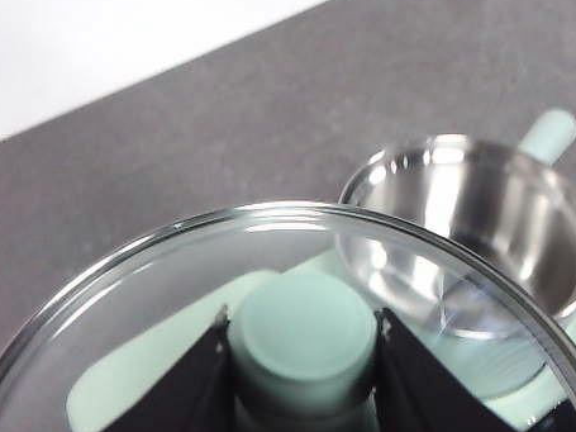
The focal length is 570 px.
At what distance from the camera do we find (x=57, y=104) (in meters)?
0.66

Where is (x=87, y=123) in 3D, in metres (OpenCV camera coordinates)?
(-0.227, -0.106, 0.660)

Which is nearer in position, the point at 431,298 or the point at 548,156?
the point at 431,298

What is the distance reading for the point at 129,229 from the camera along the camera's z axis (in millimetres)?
554

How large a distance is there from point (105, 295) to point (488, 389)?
0.382ft

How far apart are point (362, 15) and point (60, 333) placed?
68.6 cm

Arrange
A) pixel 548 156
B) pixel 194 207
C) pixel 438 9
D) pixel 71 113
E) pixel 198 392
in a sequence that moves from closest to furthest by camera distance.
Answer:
1. pixel 198 392
2. pixel 548 156
3. pixel 194 207
4. pixel 71 113
5. pixel 438 9

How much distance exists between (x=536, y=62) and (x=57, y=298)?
649mm

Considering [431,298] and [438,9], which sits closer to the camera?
[431,298]

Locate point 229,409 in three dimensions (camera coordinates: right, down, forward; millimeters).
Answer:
(-11, 37, 112)

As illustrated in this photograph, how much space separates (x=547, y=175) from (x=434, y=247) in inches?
8.79

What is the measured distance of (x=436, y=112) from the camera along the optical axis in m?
0.63

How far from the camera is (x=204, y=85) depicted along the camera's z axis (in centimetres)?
68.8

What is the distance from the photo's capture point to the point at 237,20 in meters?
0.73

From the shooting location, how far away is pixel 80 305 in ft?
0.56

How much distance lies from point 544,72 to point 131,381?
0.64 m

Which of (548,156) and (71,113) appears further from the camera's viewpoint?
(71,113)

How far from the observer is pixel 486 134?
601 mm

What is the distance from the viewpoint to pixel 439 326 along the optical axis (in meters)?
0.18

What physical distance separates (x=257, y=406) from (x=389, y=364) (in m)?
0.03

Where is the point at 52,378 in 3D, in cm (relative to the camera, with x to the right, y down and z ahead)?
(-6.3, 4.4, 16.0)

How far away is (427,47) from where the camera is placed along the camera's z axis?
705 mm

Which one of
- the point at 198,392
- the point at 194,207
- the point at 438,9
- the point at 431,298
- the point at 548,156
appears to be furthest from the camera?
the point at 438,9
